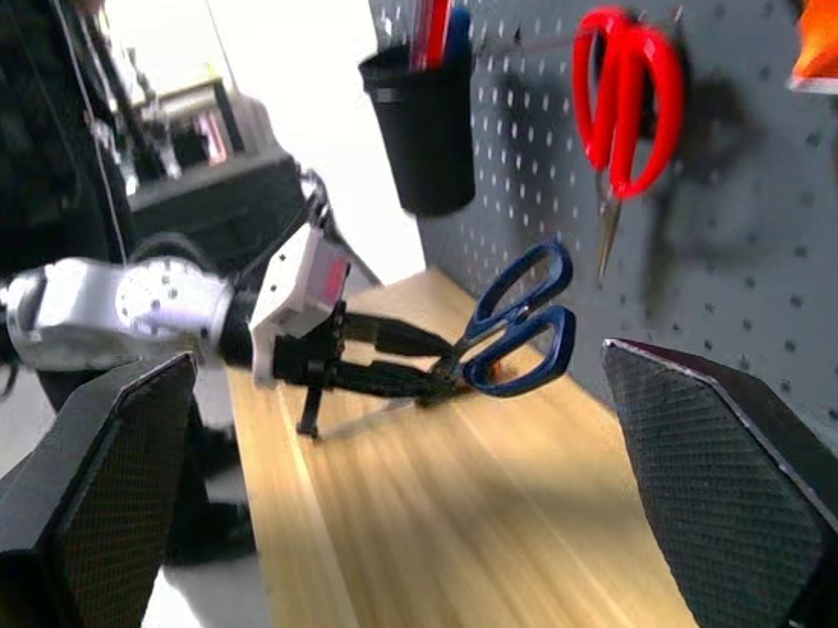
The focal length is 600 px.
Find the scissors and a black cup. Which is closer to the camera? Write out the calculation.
Scissors: pixel (636, 49), depth ≈ 26.0 cm
Black cup: pixel (420, 105), depth ≈ 39.8 cm
Compare the depths: 26.0 < 39.8
Closer: scissors
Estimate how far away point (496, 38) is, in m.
0.42
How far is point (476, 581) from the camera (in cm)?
35.9
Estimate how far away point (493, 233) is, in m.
0.55
